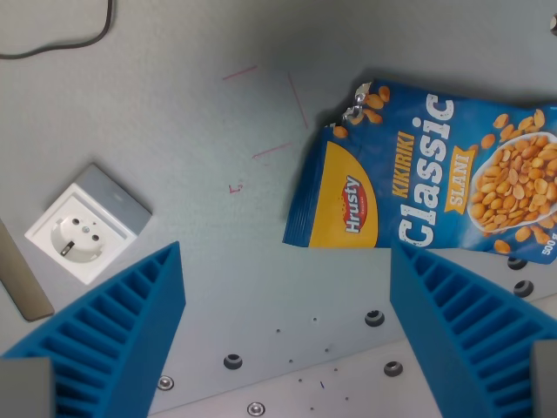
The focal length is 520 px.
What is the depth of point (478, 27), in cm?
39.1
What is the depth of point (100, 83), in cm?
40.1
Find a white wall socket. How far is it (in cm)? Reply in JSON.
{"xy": [96, 219], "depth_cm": 40.4}
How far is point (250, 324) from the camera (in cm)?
49.3
